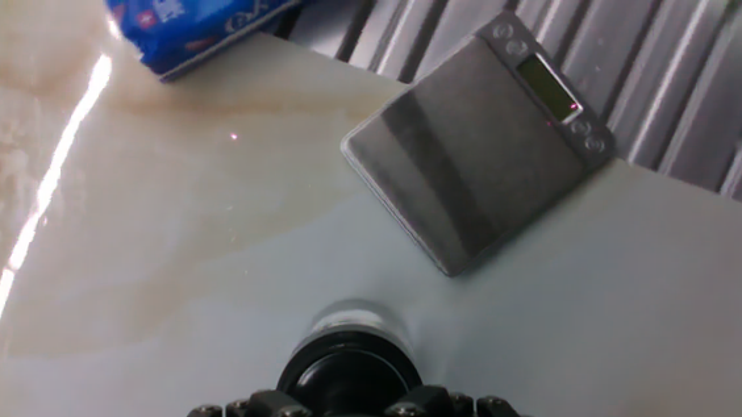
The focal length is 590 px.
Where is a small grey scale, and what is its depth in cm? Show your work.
Location: (479, 146)
Opposite edges: (395, 214), (565, 78)
Size in the image = sqrt((565 - 395)^2 + (214 - 78)^2) = 218 px
Actual size ≈ 12.5 cm
Distance from the camera = focal length * actual size / size in the image = 590 * 12.5 / 218 = 33.8 cm
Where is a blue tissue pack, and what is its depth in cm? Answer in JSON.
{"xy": [178, 30], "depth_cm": 31.7}
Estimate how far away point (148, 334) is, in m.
0.36
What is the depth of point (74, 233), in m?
0.36
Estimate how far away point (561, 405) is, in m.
0.35
